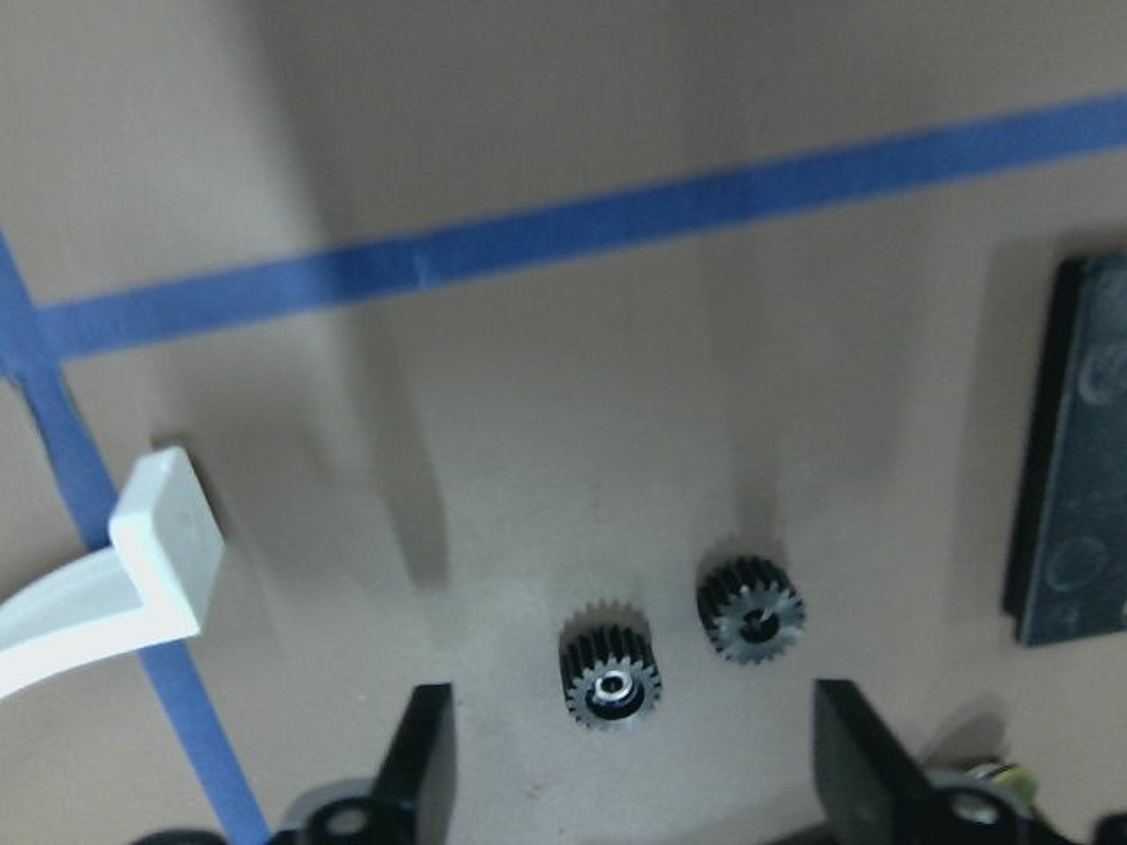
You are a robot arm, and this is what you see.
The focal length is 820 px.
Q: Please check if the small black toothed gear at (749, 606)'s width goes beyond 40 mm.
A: No
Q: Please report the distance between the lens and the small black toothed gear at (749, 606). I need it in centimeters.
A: 17.2 cm
